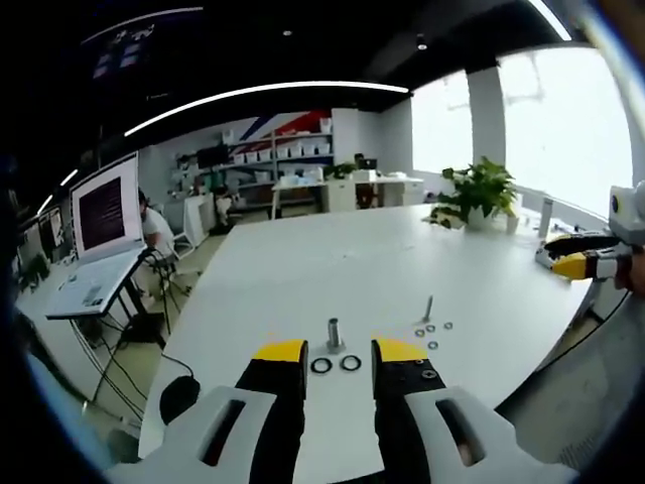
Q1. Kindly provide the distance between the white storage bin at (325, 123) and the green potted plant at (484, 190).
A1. 491.7 centimetres

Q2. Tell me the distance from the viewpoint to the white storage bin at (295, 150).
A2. 472.4 centimetres

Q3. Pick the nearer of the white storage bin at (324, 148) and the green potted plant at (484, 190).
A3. The green potted plant

